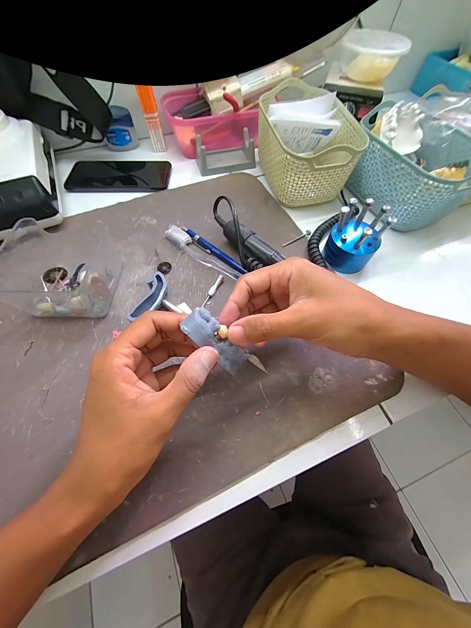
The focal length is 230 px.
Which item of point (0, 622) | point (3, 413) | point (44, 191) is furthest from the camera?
point (44, 191)

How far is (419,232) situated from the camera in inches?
13.05

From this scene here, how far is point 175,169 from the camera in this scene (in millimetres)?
395

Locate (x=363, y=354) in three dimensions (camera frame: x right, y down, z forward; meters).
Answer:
(0.105, 0.033, 0.191)

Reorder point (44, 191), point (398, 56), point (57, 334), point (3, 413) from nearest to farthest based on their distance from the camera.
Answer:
point (3, 413) → point (57, 334) → point (44, 191) → point (398, 56)

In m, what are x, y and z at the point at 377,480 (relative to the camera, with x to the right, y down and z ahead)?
(0.264, 0.308, 0.428)

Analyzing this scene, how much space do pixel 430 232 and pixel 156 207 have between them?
0.406 m

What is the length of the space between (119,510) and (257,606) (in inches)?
13.36

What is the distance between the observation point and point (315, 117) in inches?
12.63

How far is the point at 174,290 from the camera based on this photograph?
279mm

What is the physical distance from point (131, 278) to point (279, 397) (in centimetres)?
22.1

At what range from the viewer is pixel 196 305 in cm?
27.3

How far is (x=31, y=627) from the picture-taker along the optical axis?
19.56 inches

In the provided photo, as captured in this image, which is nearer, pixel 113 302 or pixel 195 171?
pixel 113 302

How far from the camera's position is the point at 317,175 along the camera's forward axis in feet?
1.000

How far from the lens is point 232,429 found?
211 mm

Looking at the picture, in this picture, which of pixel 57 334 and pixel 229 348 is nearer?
pixel 229 348

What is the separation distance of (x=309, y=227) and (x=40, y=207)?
0.353m

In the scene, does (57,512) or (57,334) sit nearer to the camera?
(57,512)

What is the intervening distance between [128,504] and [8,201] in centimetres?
34.8

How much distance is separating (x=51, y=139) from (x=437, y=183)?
570mm

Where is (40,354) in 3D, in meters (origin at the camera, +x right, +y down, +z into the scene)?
(-0.202, 0.042, 0.240)

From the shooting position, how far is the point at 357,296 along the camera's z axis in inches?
6.48
